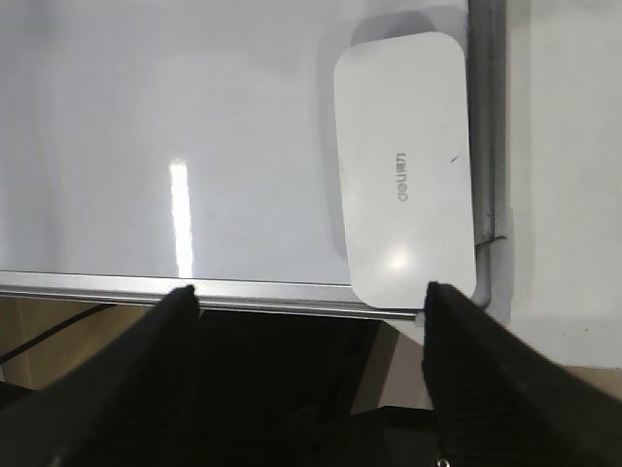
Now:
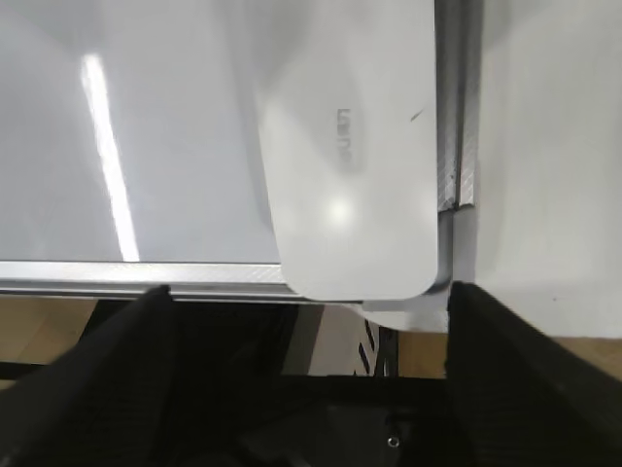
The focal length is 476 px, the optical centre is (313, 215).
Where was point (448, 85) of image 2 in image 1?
[482, 144]
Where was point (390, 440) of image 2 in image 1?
[440, 462]
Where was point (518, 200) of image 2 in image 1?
[545, 238]
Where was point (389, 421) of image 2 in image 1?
[438, 445]
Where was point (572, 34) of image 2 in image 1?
[577, 108]
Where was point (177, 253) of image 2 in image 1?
[266, 276]
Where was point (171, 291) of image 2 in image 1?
[259, 306]
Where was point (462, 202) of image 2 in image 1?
[496, 235]
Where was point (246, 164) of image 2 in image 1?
[325, 205]
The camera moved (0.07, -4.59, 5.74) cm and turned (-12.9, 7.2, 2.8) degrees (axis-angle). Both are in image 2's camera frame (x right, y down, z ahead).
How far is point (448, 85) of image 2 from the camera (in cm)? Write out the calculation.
In image 1: (482, 144)
Lens distortion: small
With the camera's turn undone = (482, 144) rotated by (12.9, -7.2, -2.8) degrees = (419, 26)
Disparity in y = 26 - 85 = -59 px
Pixels from centre = 26 - 215 = -189 px
Depth = (focal length * move down - pixels from centre * move ahead) / disparity = (476 * (-4.59) - (-189) * 5.74) / (-59) = (-2184.84 - (-1084.86)) / (-59) = -1099.98 / (-59) = 18.6 cm
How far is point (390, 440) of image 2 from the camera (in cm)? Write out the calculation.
In image 1: (440, 462)
Lens distortion: small
With the camera's turn undone = (440, 462) rotated by (12.9, -7.2, -2.8) degrees = (378, 330)
Disparity in y = 330 - 440 = -110 px
Pixels from centre = 330 - 215 = 115 px
Depth = (focal length * move down - pixels from centre * move ahead) / disparity = (476 * (-4.59) - 115 * 5.74) / (-110) = (-2184.84 - 660.1) / (-110) = -2844.94 / (-110) = 25.9 cm
